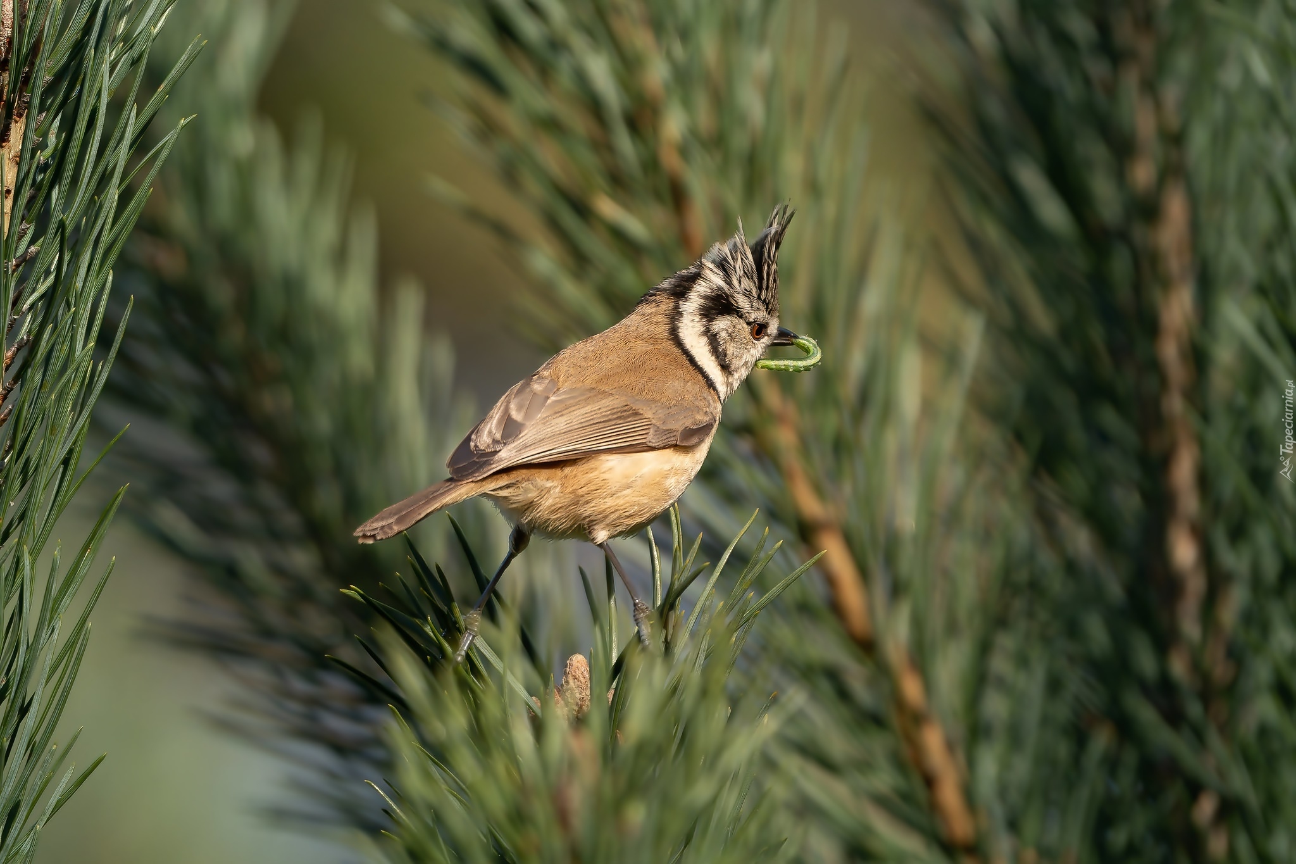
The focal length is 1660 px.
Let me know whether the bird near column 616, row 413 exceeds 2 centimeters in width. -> Yep
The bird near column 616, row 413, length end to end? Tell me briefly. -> Best guess, 12.4 centimeters.
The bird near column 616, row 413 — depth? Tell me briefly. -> It's roughly 38.6 centimeters from the lens.
